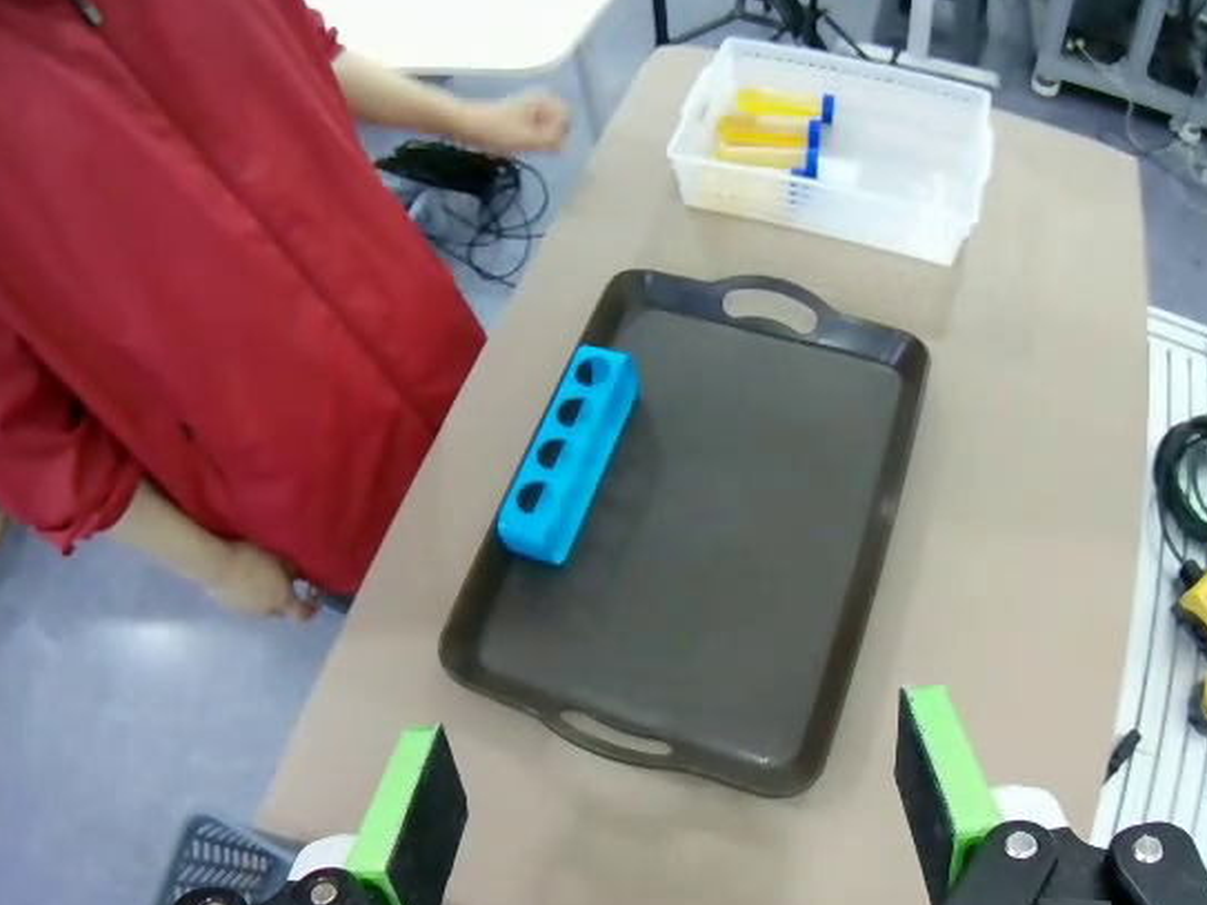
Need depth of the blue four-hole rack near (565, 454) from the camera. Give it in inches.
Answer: 24.0 in.
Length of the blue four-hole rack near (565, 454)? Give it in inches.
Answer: 6.9 in.
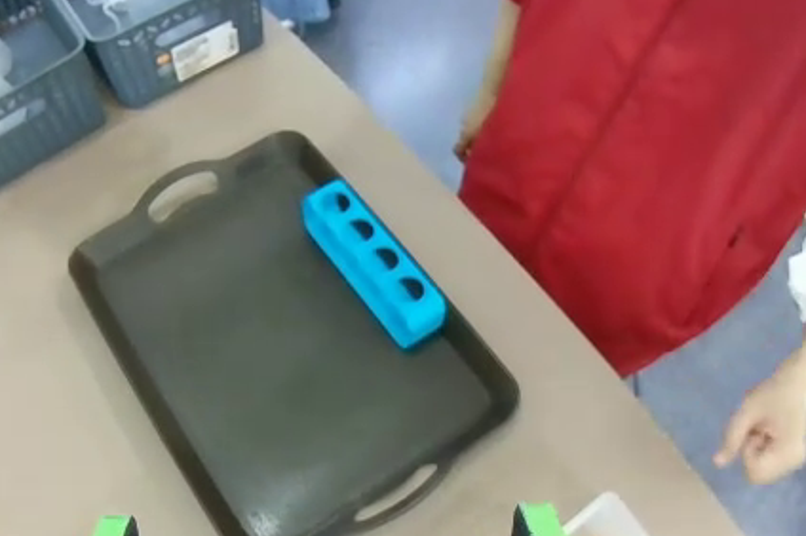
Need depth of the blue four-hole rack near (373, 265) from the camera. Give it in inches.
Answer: 24.7 in.
